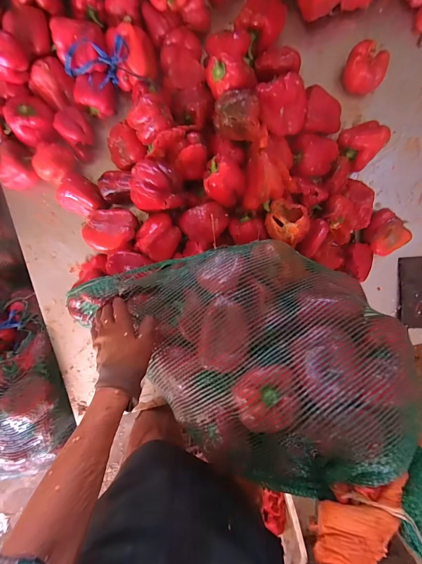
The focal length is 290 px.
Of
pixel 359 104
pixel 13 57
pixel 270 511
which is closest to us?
pixel 13 57

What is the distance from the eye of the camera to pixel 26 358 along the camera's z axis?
26.30 inches

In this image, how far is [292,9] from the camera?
618 millimetres

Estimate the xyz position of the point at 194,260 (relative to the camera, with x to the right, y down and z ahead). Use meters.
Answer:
(-0.028, -0.036, 0.486)

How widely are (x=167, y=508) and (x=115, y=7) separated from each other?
909 millimetres

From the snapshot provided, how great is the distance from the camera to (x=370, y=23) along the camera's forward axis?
624 millimetres

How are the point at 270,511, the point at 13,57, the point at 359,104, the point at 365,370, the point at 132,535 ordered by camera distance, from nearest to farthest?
1. the point at 365,370
2. the point at 132,535
3. the point at 13,57
4. the point at 359,104
5. the point at 270,511

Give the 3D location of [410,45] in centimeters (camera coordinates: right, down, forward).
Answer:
(43.6, -51.7, 62.5)

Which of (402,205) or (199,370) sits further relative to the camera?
(402,205)

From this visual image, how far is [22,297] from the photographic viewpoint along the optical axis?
70.6 cm

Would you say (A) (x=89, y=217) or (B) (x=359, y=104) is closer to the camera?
(A) (x=89, y=217)

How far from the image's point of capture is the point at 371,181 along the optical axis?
0.665 meters

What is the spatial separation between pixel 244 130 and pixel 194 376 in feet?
1.456

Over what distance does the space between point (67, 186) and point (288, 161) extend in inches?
18.24

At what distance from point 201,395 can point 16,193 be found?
58.7cm

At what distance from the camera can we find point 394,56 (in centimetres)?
62.8

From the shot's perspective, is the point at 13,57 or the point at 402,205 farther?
the point at 402,205

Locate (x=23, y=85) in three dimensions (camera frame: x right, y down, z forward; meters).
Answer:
(-0.378, -0.396, 0.577)

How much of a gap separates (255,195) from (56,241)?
46.4cm

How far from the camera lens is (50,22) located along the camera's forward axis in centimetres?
55.5

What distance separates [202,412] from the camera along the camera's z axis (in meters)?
0.447

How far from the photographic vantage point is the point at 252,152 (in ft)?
1.901

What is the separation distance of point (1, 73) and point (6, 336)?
55.6cm
